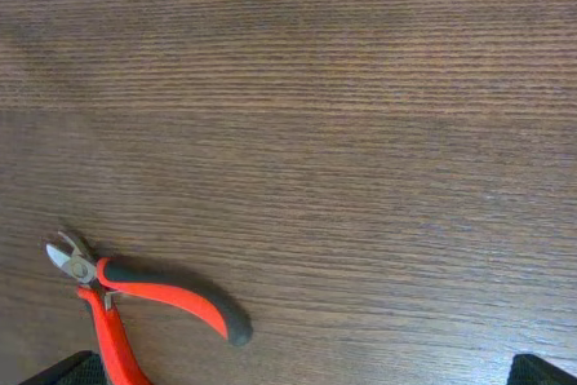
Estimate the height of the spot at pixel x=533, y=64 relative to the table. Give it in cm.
0.0

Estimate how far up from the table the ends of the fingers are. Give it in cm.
10.2

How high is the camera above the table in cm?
18.9

